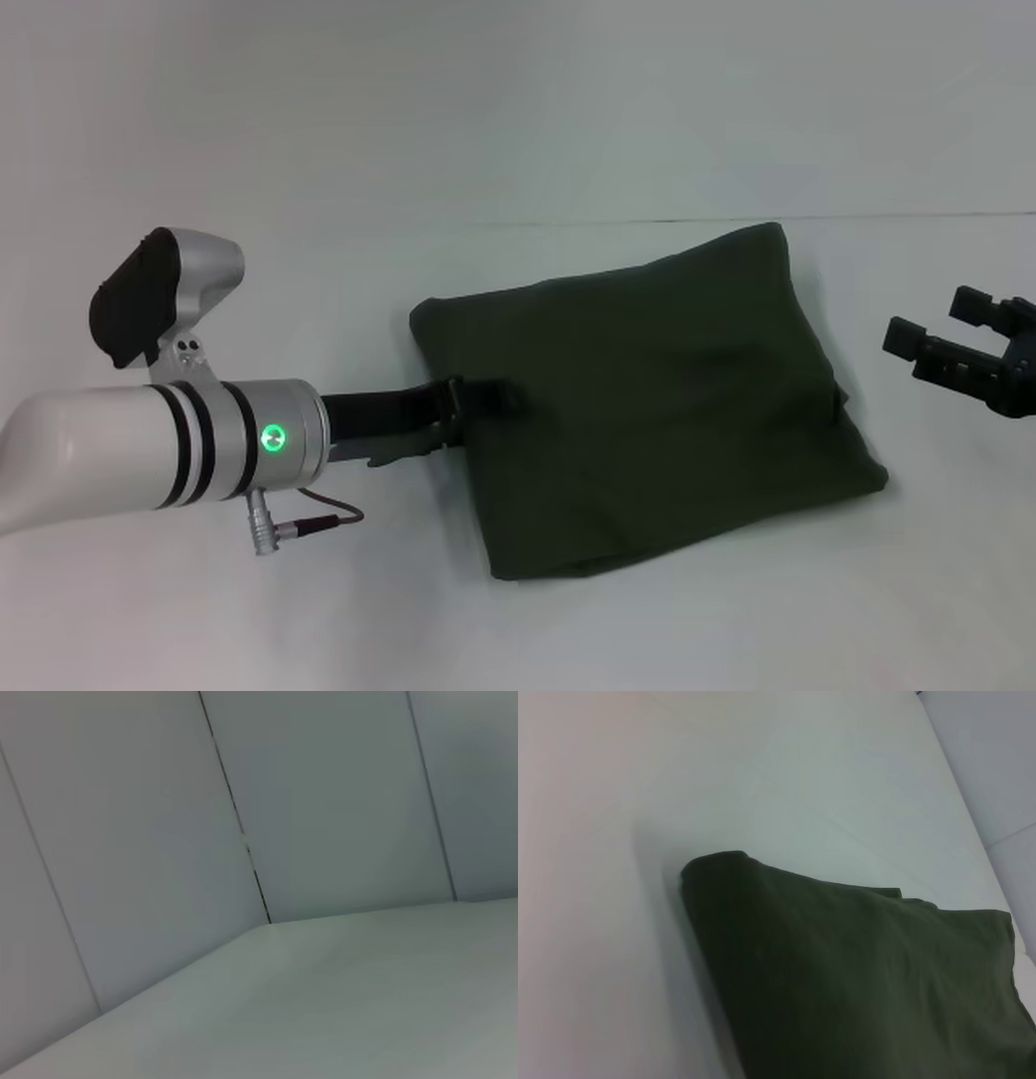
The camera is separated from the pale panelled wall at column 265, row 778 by 1252 mm.
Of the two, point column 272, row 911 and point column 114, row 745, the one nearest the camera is point column 114, row 745.
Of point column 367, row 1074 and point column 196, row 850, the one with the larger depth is point column 196, row 850.
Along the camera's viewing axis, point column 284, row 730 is 1190 mm out.
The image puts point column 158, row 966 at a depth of 1184 mm.
